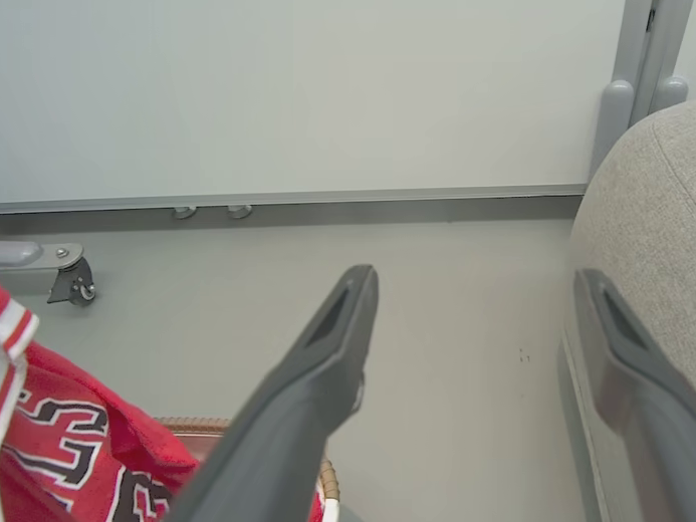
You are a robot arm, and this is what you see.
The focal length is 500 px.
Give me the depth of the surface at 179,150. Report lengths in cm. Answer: 73.5cm
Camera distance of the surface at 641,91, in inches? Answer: 21.9in
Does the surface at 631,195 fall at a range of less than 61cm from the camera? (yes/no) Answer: yes
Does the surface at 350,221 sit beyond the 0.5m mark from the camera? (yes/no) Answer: yes
